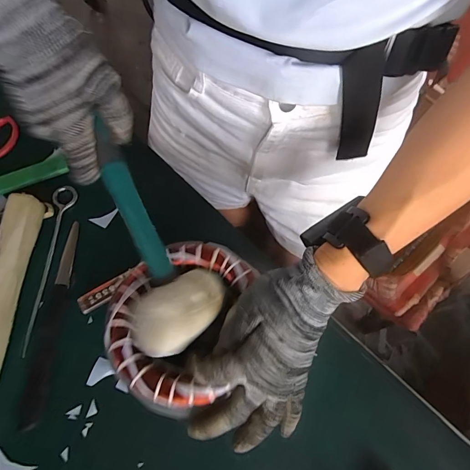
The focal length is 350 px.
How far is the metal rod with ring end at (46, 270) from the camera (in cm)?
44.5
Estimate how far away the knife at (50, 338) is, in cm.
42.2
